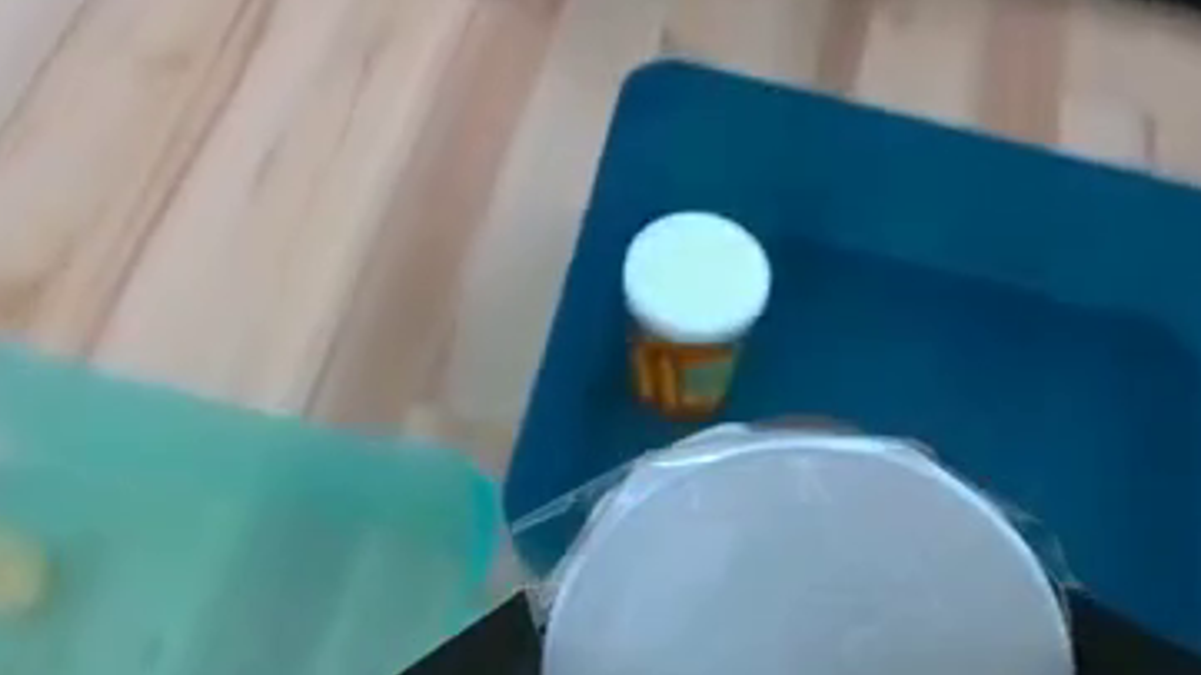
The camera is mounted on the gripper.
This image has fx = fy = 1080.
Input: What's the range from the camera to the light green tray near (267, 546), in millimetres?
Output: Approx. 350 mm
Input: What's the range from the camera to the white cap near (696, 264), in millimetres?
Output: Approx. 337 mm
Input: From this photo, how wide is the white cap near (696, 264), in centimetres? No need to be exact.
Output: Approx. 5 cm
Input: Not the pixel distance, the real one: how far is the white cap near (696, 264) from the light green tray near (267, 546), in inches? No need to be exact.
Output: Approx. 7 in
